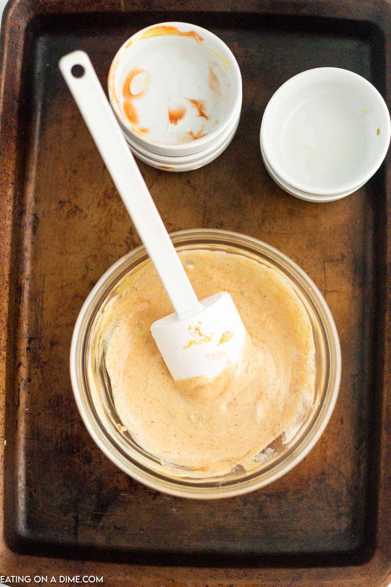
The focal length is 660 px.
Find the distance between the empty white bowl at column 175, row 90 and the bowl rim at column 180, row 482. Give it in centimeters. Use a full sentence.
The empty white bowl at column 175, row 90 and the bowl rim at column 180, row 482 sit about 28.5 centimetres from each other.
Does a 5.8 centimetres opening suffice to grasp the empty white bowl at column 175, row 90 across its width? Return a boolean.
False
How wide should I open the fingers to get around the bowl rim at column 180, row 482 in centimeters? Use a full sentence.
Side to side, the width of the bowl rim at column 180, row 482 is about 19.2 centimetres.
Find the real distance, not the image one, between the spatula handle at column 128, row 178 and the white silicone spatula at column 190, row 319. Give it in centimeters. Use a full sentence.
As the crow flies, the spatula handle at column 128, row 178 to the white silicone spatula at column 190, row 319 is 10.2 centimetres.
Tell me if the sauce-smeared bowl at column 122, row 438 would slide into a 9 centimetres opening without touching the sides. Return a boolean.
False
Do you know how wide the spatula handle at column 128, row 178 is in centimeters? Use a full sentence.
In reality, the spatula handle at column 128, row 178 is 1.7 centimetres wide.
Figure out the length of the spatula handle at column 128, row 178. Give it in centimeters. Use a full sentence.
Lengthwise, the spatula handle at column 128, row 178 comes in at around 17.4 centimetres.
